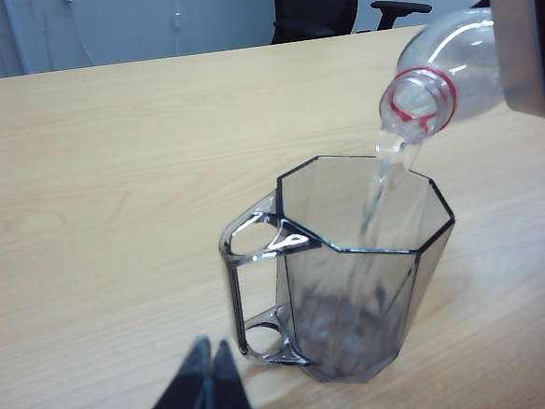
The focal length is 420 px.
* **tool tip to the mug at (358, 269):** 3.6 inches
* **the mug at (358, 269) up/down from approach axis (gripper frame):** down 1.3 inches
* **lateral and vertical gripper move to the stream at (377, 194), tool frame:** right 2.9 inches, down 1.4 inches
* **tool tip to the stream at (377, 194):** 6.1 inches
